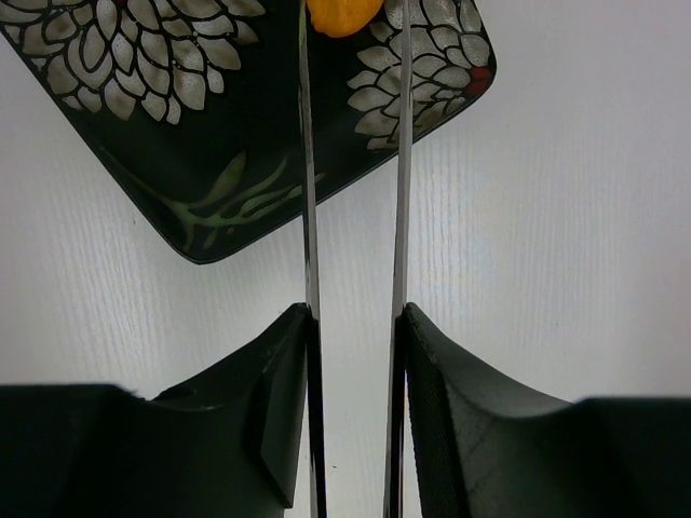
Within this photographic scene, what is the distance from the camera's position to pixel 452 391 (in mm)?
74

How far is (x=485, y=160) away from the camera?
9.94 inches

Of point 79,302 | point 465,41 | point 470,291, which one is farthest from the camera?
point 470,291

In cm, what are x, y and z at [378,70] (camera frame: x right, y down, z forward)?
(1.4, -9.9, 22.0)

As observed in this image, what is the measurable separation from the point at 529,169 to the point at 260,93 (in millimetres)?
165

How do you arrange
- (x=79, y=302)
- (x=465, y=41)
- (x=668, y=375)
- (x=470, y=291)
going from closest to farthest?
(x=465, y=41)
(x=79, y=302)
(x=470, y=291)
(x=668, y=375)

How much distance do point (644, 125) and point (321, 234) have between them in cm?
21.6

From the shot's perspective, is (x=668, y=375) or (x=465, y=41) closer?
(x=465, y=41)

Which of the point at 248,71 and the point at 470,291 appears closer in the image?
the point at 248,71

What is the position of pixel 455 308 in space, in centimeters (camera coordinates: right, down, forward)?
(6.8, 3.1, 27.4)

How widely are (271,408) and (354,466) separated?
9.73 inches

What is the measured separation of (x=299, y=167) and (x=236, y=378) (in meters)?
0.154

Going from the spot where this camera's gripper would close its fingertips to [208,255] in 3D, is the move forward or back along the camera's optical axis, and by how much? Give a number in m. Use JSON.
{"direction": "forward", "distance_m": 0.059}

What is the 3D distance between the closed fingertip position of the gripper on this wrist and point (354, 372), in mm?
135

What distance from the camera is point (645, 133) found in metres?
0.266

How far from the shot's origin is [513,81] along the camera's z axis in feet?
0.799

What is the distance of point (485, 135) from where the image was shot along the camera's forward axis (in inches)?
9.79

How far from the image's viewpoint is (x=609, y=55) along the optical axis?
0.249m

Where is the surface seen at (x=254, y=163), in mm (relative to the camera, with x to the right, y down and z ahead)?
(-50, -50, 220)

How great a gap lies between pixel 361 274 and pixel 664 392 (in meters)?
0.264

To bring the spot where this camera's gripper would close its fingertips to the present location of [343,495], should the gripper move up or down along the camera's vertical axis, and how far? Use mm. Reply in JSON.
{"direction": "down", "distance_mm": 148}

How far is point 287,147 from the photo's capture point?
22.1 cm

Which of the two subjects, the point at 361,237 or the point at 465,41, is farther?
the point at 361,237

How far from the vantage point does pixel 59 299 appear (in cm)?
23.1

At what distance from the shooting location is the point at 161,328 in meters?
0.245

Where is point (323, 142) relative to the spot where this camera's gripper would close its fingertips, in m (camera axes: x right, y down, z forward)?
(-0.015, -0.080, 0.071)

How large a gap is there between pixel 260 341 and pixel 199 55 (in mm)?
164
